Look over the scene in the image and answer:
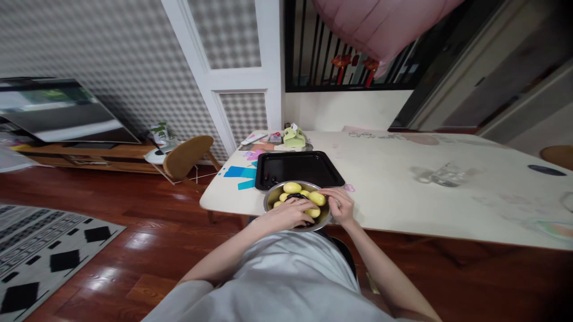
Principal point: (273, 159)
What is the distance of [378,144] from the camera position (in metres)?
0.806

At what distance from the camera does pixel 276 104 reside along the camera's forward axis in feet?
3.484

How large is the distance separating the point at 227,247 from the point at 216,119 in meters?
1.266

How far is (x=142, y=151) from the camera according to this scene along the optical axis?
1616mm

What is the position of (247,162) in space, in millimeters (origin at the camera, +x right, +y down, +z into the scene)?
(-131, 17, 700)

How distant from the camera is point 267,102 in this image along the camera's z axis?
107.3 cm

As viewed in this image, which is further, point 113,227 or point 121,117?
point 121,117

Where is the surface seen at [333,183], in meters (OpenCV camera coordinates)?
(0.225, 0.117, 0.528)

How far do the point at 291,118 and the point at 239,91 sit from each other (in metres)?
0.596

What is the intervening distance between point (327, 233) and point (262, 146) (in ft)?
2.044

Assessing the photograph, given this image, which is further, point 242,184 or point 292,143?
point 292,143

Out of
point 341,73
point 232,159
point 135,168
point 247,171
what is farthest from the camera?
point 135,168

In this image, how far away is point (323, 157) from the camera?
65.6 cm

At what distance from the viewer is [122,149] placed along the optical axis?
1599mm

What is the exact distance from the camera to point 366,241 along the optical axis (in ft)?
1.132

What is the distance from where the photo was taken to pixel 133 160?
65.73 inches

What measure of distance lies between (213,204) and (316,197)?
34.3 cm

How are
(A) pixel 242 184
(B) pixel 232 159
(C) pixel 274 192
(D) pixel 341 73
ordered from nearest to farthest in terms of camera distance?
(C) pixel 274 192 → (A) pixel 242 184 → (B) pixel 232 159 → (D) pixel 341 73

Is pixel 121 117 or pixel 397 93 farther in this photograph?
pixel 121 117

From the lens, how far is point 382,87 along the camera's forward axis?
112.7 cm

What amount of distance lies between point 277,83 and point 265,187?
3.026ft

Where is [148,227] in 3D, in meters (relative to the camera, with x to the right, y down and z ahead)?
(-1.043, 0.742, 1.164)

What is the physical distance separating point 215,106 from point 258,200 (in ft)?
3.663
